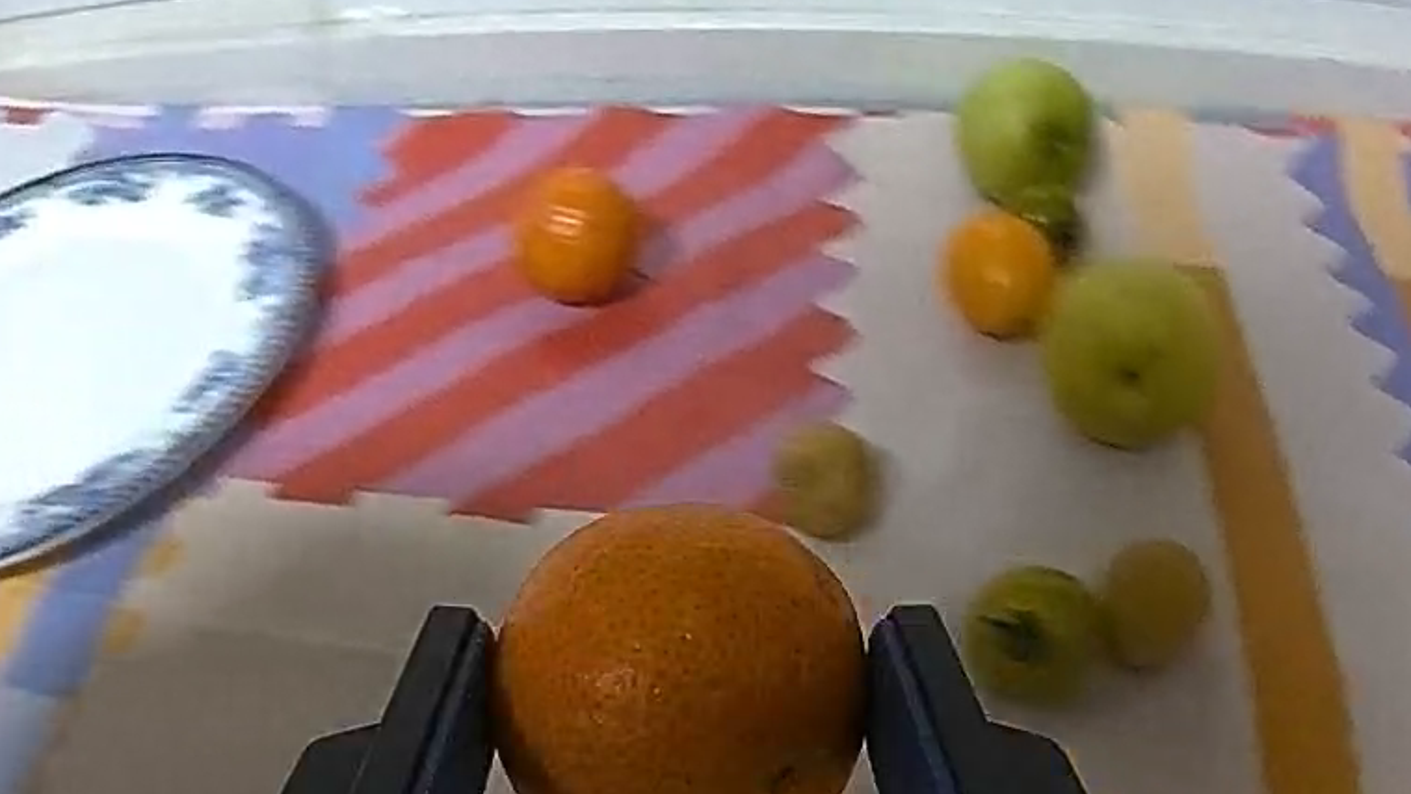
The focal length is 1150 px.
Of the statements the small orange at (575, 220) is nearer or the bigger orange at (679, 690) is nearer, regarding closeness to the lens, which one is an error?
The small orange is nearer.
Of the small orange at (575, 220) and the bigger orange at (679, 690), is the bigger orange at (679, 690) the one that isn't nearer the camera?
No.
